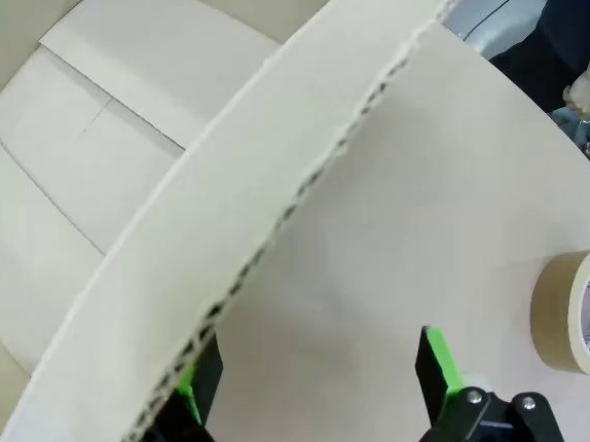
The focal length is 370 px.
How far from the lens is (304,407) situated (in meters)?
0.238

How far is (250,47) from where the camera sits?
287 millimetres

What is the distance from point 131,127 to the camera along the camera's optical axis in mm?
265

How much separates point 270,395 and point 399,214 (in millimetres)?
163

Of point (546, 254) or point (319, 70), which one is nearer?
point (319, 70)

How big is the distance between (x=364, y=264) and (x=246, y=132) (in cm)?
14.5

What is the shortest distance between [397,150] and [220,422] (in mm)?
246

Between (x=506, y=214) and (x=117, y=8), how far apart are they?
40.6cm

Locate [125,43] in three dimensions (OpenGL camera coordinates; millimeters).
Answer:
(-151, 159, -279)

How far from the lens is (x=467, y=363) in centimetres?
25.4

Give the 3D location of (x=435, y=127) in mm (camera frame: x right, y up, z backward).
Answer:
(118, 79, -290)

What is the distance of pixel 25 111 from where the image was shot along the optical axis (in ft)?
0.850

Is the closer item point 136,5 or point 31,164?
point 31,164

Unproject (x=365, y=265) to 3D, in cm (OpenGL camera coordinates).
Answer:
(5.1, -3.2, -26.2)

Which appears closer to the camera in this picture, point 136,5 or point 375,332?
point 375,332

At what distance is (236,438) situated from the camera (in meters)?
0.229

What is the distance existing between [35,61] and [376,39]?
1.044 ft

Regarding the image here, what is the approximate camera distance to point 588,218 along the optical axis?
11.47 inches

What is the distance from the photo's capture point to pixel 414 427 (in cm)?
24.0

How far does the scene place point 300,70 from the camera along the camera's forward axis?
16.6cm

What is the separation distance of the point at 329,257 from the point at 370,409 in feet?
0.386
